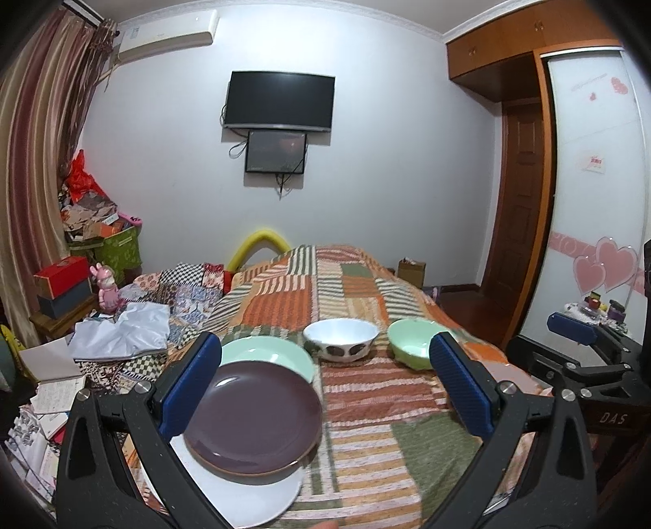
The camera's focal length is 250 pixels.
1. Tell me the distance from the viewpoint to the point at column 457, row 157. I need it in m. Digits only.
1.85
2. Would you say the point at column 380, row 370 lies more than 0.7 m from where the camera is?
nope
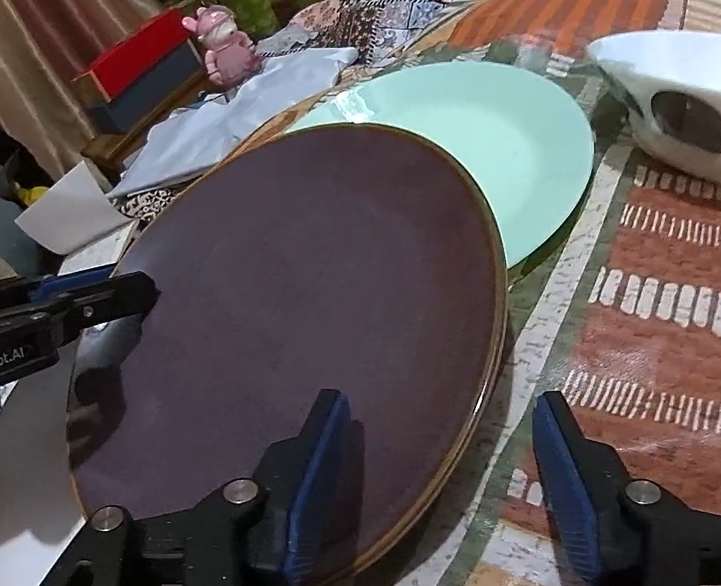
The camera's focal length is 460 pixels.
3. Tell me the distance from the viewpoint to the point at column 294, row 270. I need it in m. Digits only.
0.18
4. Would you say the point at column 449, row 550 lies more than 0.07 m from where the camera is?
yep
